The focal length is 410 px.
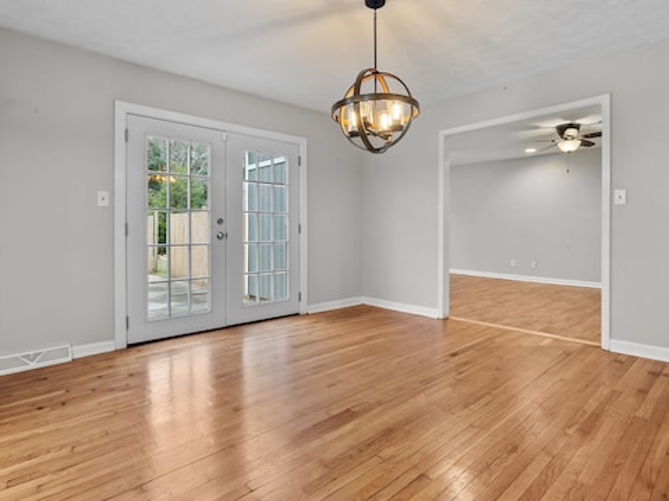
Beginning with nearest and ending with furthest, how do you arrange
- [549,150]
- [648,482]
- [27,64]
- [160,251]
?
1. [648,482]
2. [27,64]
3. [160,251]
4. [549,150]

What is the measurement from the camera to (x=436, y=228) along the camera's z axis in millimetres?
4691

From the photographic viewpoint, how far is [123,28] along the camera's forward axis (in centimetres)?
302

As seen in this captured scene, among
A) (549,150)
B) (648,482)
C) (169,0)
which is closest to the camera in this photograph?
(648,482)

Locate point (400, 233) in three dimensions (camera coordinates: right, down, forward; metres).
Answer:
(0.84, -0.22, 5.08)

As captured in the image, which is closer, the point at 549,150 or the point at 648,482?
the point at 648,482

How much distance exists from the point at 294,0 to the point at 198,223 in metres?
2.24

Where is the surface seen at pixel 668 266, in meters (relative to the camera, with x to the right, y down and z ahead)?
(2.63, 0.13, 3.07)

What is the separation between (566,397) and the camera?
2437 mm

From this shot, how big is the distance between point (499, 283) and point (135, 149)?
21.1 feet

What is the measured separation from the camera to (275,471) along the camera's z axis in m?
1.74

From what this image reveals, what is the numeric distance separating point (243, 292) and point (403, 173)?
7.89 ft

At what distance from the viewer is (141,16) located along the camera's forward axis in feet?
9.36

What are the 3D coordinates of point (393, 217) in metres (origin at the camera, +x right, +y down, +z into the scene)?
(0.77, -0.42, 5.16)

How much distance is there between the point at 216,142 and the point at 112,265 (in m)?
1.53

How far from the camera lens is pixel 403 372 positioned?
2.92 meters

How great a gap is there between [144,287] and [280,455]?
97.1 inches

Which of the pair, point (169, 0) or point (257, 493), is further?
point (169, 0)

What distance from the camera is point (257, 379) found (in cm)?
283

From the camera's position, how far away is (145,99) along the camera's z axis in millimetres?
3728

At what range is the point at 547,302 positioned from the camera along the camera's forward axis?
18.3 feet

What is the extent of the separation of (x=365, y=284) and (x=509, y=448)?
3.71m

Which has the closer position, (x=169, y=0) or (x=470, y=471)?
(x=470, y=471)
